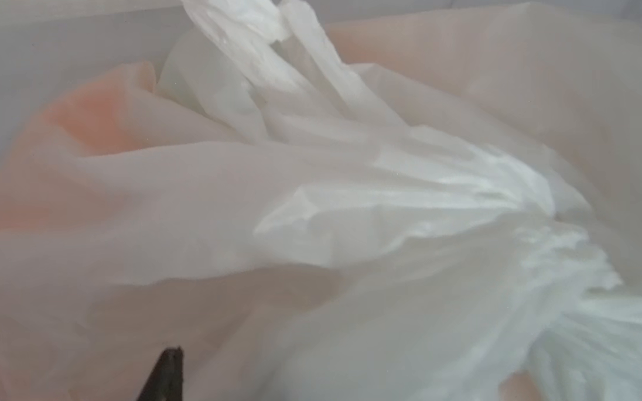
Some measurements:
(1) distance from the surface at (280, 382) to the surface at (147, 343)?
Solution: Around 7.7 centimeters.
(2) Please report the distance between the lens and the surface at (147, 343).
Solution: It's 13.8 centimeters away.
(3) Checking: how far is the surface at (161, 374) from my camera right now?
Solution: Its depth is about 8.1 centimeters.
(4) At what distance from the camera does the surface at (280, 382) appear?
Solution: Close to 8.4 centimeters.
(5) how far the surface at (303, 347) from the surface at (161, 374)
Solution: Approximately 3.0 centimeters.
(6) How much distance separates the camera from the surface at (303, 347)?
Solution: Roughly 8.9 centimeters from the viewpoint.
